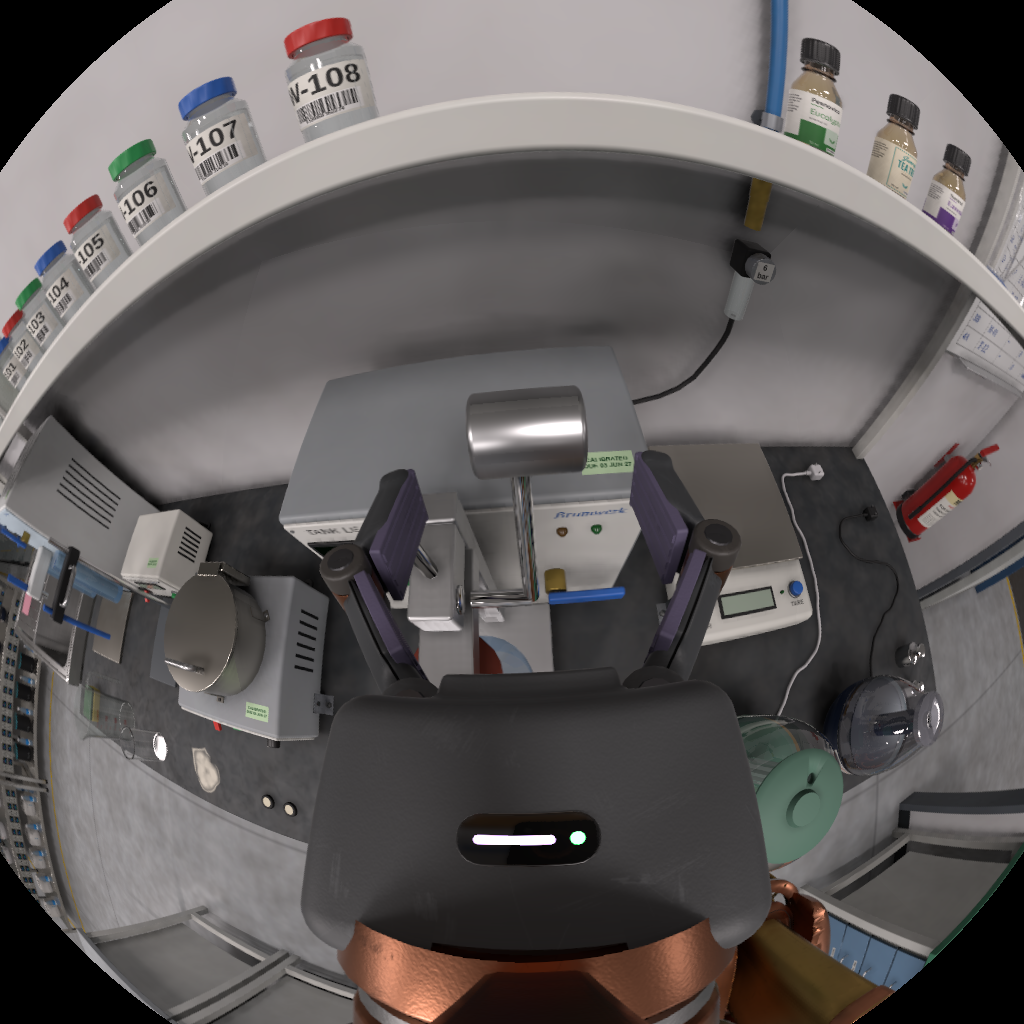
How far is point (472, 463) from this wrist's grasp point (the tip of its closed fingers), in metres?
0.031

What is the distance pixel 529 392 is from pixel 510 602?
13.0 centimetres

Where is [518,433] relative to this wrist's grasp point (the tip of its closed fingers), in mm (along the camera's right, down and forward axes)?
(-3, -25, 10)

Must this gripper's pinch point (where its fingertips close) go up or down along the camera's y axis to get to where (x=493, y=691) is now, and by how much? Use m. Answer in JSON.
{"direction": "down", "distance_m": 0.038}

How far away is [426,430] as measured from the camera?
32.8 centimetres

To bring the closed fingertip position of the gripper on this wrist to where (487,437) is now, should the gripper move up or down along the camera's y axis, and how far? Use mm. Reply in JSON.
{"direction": "up", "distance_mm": 23}

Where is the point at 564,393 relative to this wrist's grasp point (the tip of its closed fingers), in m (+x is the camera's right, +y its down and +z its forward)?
(0.017, -0.043, 0.013)

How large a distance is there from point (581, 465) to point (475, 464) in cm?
4.5

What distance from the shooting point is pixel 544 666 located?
18.77 inches

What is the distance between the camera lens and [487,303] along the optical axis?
0.413 metres

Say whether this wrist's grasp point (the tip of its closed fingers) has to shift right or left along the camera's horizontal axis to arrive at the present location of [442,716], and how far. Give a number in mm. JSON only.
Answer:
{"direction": "left", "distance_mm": 16}

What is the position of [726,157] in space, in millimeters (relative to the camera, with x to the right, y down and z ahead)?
(65, -107, 61)

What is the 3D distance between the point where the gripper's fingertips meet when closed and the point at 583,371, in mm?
261

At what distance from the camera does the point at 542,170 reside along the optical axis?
263 millimetres

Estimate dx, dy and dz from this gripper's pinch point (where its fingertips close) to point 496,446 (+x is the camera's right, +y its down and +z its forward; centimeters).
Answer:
(-1.2, -2.0, 1.2)

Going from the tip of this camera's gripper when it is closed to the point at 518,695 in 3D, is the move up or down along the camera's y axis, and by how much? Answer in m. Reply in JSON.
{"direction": "down", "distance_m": 0.038}

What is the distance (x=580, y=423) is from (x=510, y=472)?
0.037 m

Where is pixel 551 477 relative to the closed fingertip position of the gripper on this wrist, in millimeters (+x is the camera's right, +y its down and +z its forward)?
(26, -20, 154)

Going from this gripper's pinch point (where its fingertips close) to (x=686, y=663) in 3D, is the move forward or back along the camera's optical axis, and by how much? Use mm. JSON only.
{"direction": "back", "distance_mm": 63}

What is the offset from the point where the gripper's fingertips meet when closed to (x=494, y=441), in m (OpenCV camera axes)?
(-0.012, -0.022, 0.011)
